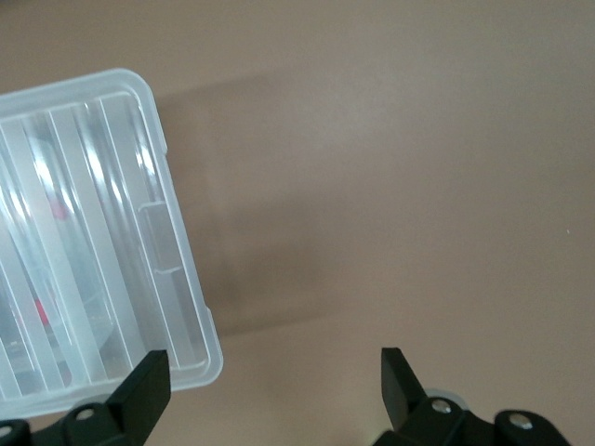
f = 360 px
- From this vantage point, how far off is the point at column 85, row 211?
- Close to 48.9 cm.
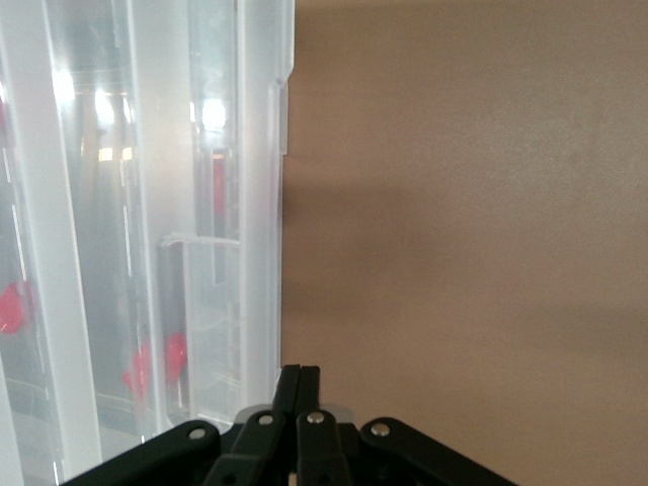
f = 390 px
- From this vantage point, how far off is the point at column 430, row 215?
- Close to 30.1 cm.
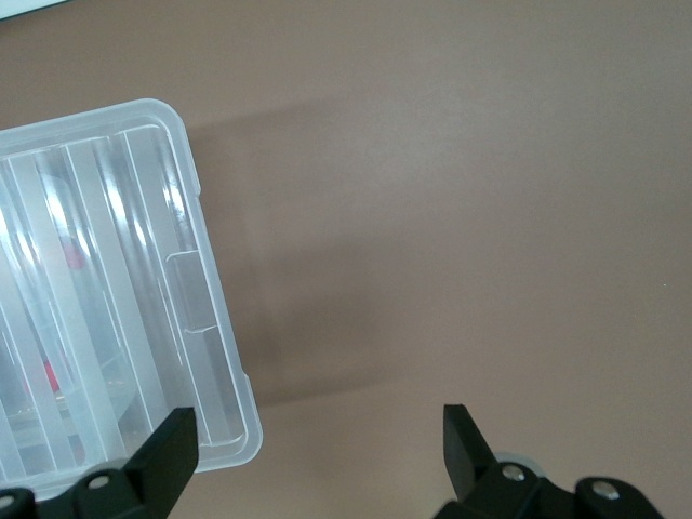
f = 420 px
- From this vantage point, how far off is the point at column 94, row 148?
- Close to 46.7 cm.
